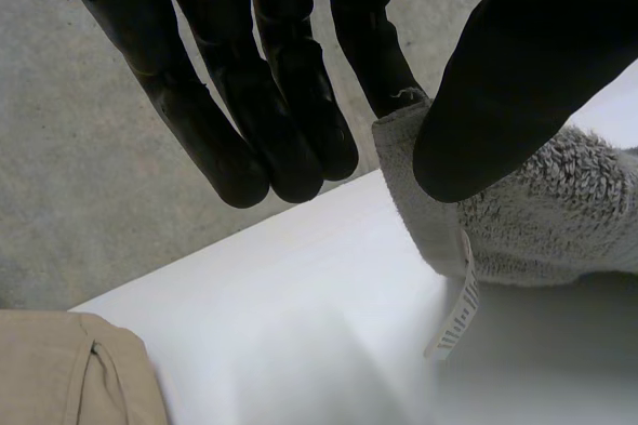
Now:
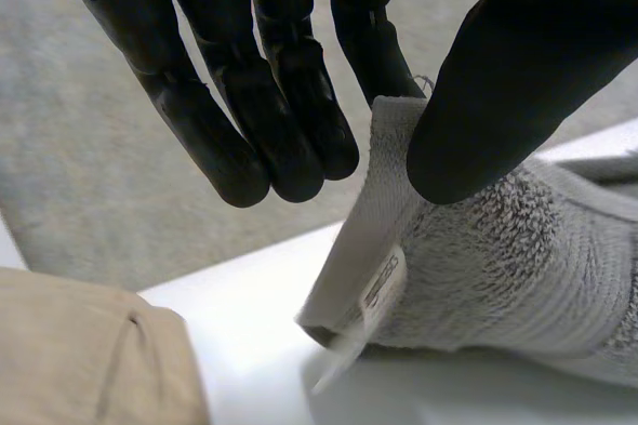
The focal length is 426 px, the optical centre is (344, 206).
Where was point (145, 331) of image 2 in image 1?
[107, 362]
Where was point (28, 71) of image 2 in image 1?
out of view
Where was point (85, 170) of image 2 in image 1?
[26, 183]
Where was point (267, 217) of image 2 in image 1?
[219, 211]
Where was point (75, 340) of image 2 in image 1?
[41, 389]
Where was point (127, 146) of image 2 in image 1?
[66, 156]
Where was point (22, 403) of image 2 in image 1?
out of view
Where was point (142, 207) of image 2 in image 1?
[91, 214]
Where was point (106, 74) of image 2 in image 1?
[32, 83]
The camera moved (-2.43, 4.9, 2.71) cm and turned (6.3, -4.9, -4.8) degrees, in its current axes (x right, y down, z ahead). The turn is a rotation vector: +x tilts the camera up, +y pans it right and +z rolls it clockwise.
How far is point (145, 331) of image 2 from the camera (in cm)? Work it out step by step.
In image 1: (107, 362)
Lens distortion: small
With the camera's turn undone = (107, 362) rotated by (-6.3, 4.9, 4.8) degrees = (130, 390)
Shift in y = 390 - 331 = 59 px
Pixels from centre = 390 - 206 = 184 px
Depth = (focal length * move down - pixels from centre * move ahead) / shift = (426 * 4.9 - 184 * 2.71) / 59 = (2087.4 - 498.64) / 59 = 1588.76 / 59 = 26.9 cm
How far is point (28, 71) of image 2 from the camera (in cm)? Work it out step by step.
In image 1: out of view, so can't triangulate
Depth ≈ 53.8 cm
